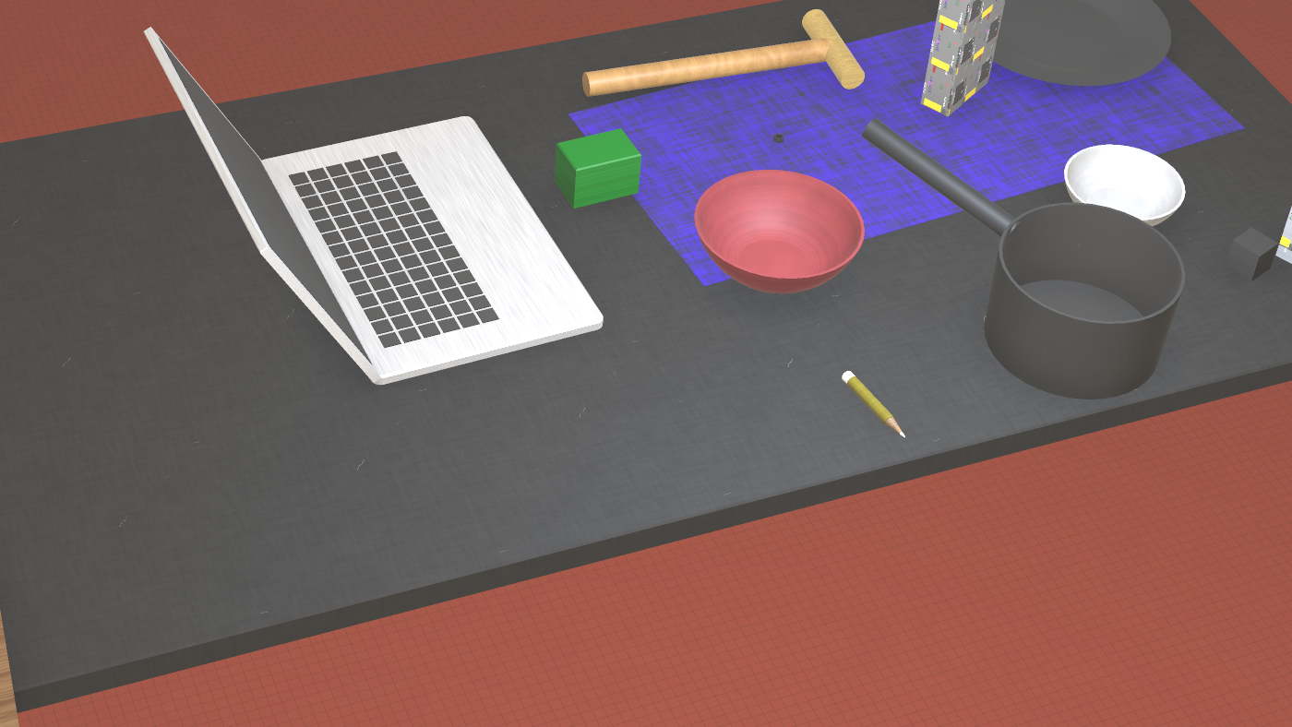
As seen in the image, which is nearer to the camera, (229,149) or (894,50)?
(229,149)

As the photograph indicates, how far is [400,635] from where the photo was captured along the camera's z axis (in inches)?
108.66

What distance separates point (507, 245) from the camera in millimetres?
2273

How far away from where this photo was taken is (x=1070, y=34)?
261.6 cm

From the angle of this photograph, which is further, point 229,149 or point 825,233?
point 825,233

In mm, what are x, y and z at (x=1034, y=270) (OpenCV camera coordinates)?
(371, -88, 2294)

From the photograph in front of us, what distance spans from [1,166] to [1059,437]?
3.411 ft

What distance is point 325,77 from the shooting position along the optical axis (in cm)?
353.2

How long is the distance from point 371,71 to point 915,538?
115.5 centimetres

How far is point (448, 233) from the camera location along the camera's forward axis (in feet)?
7.479

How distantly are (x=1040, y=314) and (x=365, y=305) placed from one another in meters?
0.609

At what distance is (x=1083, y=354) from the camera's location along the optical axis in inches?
84.80

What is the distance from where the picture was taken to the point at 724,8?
12.270 ft

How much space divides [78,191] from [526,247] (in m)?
0.435

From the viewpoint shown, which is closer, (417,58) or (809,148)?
(809,148)

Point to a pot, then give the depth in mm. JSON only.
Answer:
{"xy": [1069, 279], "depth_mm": 2307}

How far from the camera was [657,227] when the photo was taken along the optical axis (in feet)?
7.638

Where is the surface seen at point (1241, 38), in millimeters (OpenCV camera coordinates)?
(937, -511, 3785)

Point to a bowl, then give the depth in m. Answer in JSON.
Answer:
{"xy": [1125, 182], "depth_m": 2.422}
